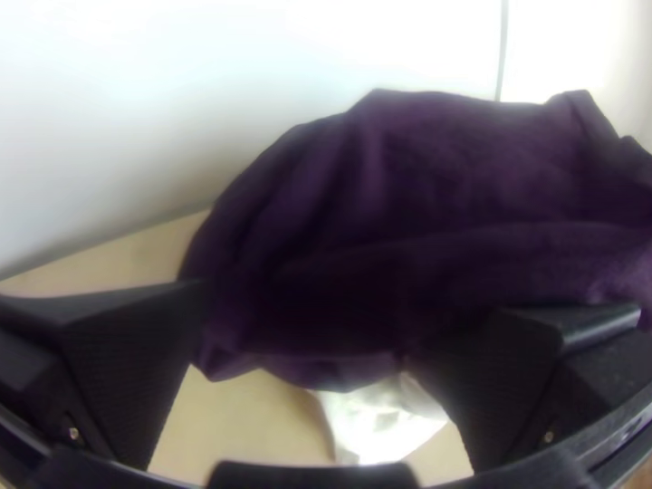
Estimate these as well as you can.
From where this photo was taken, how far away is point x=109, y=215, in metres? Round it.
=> About 0.47 m.
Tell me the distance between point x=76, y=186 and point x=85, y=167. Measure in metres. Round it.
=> About 0.05 m.
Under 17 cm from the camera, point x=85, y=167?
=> No.
